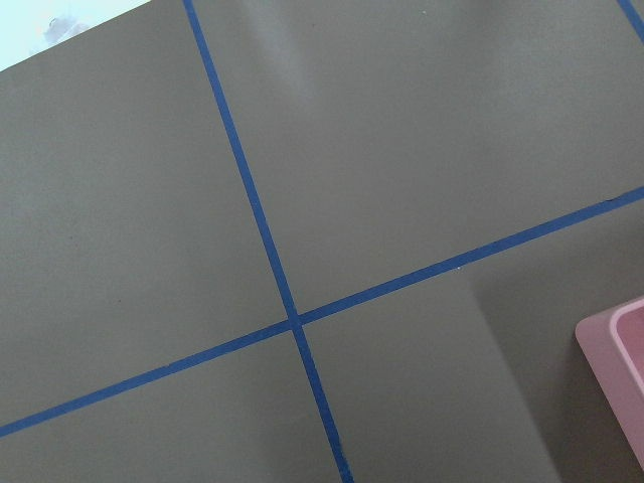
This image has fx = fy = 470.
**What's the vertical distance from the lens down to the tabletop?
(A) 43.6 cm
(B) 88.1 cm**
A

